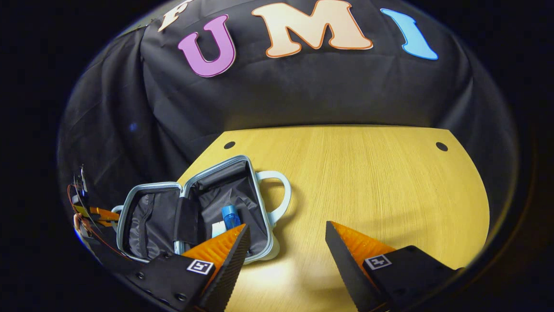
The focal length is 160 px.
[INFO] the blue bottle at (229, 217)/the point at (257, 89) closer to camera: The blue bottle at (229, 217)
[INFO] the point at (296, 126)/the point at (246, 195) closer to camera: The point at (246, 195)
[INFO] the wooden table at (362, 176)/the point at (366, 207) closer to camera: The point at (366, 207)
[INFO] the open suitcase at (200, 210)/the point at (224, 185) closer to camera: The open suitcase at (200, 210)
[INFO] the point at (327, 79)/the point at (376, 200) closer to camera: The point at (376, 200)
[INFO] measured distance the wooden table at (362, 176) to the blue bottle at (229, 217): 0.37 metres
